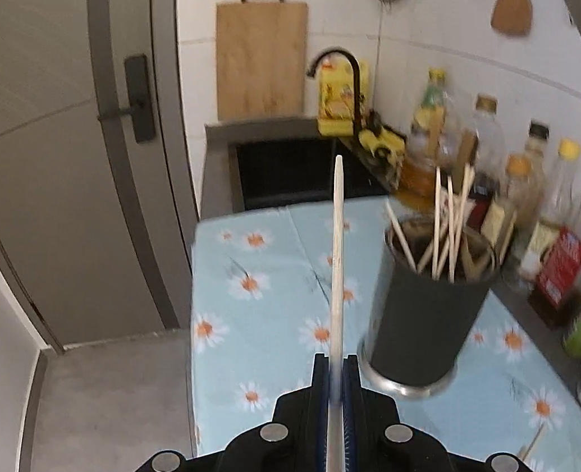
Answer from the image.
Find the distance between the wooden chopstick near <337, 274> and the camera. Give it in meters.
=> ~0.149 m
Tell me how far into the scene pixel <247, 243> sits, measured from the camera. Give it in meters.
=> ~0.557 m
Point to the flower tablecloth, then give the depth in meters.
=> <244, 330>, 0.411 m
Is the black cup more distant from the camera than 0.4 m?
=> no
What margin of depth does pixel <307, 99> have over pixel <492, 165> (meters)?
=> ~0.526 m
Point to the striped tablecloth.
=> not visible
